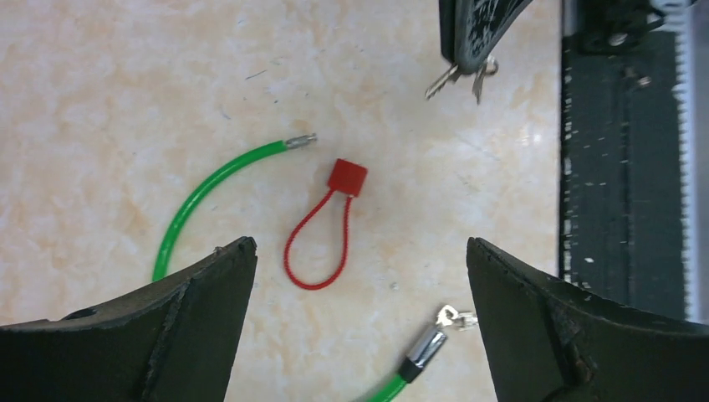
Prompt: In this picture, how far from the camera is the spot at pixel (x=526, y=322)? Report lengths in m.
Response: From where the picture was taken, the spot at pixel (x=526, y=322) is about 0.095 m away.

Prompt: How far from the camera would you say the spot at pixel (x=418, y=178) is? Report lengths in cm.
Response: From the lens, the spot at pixel (x=418, y=178) is about 38.1 cm away.

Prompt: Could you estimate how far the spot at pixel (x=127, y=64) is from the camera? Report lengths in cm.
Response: The spot at pixel (x=127, y=64) lies at roughly 40.6 cm from the camera.

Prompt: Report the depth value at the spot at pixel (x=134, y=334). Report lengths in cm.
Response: From the lens, the spot at pixel (x=134, y=334) is about 7.0 cm away.

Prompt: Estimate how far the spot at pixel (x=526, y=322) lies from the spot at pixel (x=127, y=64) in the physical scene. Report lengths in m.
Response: The actual distance between the spot at pixel (x=127, y=64) and the spot at pixel (x=526, y=322) is close to 0.476 m.

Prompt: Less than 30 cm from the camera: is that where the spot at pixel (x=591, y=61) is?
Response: No

